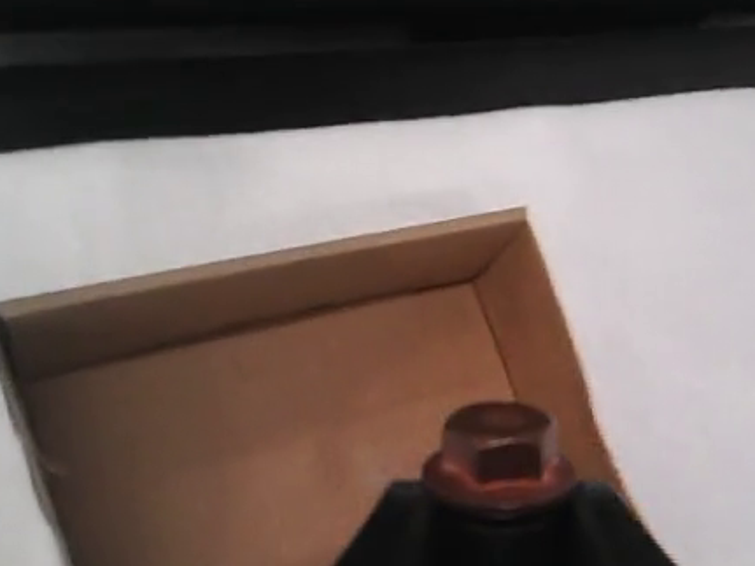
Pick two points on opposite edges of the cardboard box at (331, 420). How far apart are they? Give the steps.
True span ~ 15.0 cm
Endpoints: (54, 521), (568, 334)
Apparent span = sqrt((568 - 54)**2 + (521 - 334)**2) = 547 px
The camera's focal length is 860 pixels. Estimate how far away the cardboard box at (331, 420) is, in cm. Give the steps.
Distance from the camera = focal length * true span / apparent span = 860 * 15.0 / 547 = 23.6 cm
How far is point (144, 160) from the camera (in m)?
0.271
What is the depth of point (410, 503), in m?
0.106
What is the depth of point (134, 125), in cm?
27.2
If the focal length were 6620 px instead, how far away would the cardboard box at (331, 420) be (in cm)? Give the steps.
Distance from the camera = focal length * true span / apparent span = 6620 * 15.0 / 547 = 181.5 cm
